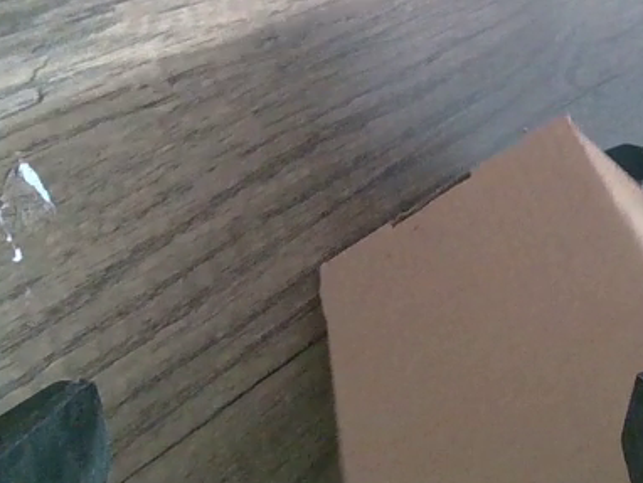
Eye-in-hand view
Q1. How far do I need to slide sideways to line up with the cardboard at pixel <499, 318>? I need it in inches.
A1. Right 1.2 inches.

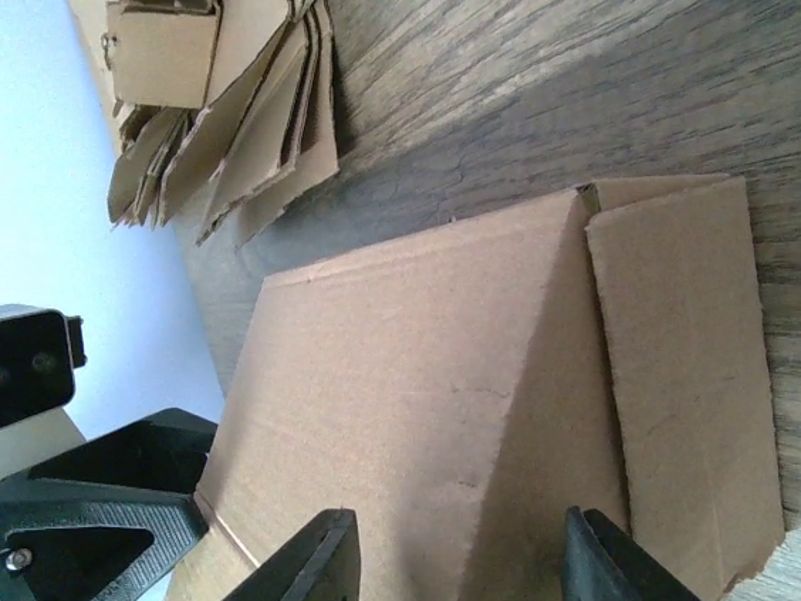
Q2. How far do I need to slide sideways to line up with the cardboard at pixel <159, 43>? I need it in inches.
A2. Left 6.6 inches.

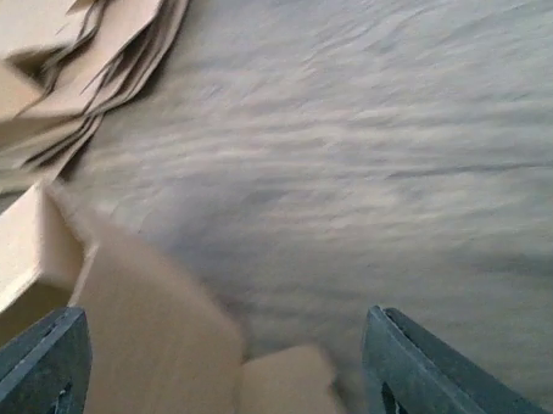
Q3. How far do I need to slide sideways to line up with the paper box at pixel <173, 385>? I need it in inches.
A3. Left 0.7 inches.

